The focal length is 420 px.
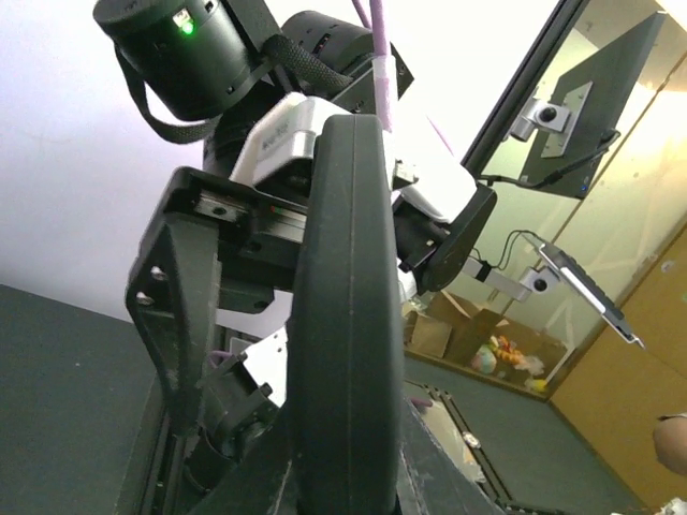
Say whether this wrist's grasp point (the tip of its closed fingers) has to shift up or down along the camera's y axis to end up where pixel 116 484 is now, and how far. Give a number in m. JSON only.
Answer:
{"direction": "down", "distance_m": 0.192}

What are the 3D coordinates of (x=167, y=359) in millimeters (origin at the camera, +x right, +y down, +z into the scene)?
(-71, 40, 170)

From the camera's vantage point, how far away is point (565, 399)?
340.9 cm

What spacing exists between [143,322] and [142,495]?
1.126 feet

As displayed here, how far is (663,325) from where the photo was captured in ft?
9.649

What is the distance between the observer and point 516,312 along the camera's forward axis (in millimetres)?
3207

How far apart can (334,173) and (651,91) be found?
11.056ft

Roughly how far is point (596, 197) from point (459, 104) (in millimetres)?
2680

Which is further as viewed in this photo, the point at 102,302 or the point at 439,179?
the point at 102,302

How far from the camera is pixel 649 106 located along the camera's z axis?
2653 millimetres

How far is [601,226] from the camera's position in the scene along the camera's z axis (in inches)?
116.34

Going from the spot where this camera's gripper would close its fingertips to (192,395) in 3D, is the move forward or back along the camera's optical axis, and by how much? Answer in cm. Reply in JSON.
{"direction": "forward", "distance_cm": 5.6}

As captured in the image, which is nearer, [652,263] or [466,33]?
[466,33]

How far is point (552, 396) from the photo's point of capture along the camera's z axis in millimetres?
3541

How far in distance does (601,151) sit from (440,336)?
2790 mm

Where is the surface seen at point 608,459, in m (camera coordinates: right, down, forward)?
(1.860, 1.406, 2.946)

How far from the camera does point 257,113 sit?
0.237m

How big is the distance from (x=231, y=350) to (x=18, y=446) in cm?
32.3

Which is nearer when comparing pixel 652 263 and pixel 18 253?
pixel 18 253

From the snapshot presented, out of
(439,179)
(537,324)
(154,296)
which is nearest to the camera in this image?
(154,296)

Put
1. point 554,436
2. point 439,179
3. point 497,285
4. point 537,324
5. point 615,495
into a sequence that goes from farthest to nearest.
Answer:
1. point 537,324
2. point 554,436
3. point 615,495
4. point 497,285
5. point 439,179

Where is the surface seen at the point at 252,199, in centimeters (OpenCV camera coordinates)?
(-4.1, -2.7, 18.7)

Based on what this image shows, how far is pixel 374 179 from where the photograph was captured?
7.2 cm

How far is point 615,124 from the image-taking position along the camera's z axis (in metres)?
0.507

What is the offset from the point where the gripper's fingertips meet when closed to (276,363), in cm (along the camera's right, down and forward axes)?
(-7.0, 7.0, 33.1)

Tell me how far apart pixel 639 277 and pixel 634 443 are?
3.977 ft

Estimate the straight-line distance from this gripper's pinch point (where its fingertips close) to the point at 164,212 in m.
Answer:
0.118
